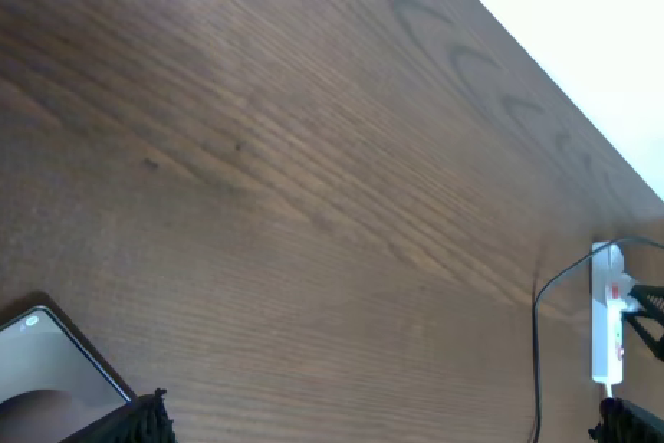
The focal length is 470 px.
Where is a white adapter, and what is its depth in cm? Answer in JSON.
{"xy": [612, 282], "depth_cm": 66.5}
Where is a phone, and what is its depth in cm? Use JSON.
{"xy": [28, 386], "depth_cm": 22.1}
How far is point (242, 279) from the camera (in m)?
0.31
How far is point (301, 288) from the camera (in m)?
0.34
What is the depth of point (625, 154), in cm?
84.9
